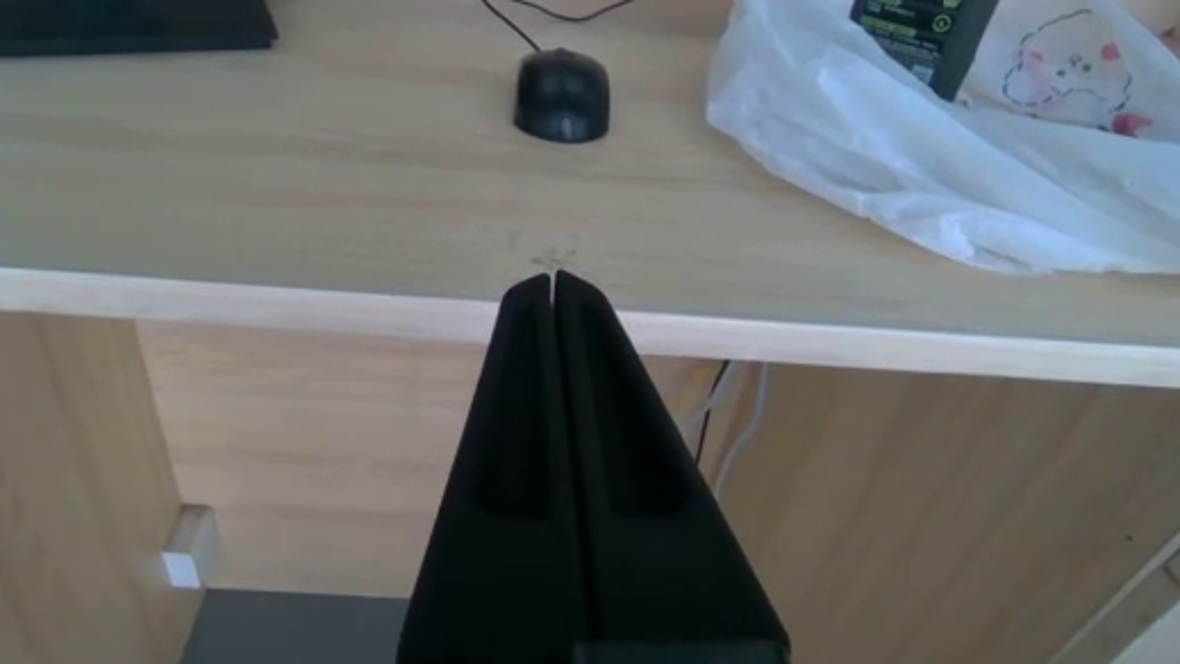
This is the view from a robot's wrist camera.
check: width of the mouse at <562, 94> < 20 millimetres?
no

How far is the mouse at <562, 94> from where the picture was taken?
around 15.9 inches

